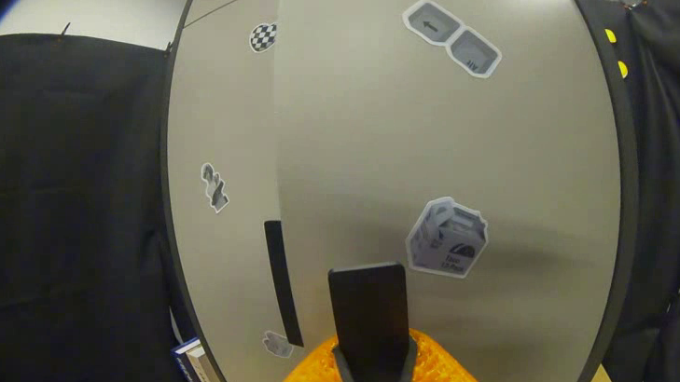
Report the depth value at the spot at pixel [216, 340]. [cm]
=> approx. 40.2 cm
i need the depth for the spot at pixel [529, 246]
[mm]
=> approx. 140 mm
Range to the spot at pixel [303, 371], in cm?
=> approx. 10.4 cm
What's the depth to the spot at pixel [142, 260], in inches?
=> approx. 36.0 in
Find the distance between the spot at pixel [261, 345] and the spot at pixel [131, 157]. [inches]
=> approx. 39.4 in
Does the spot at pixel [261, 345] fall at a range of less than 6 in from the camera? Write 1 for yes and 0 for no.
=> 0
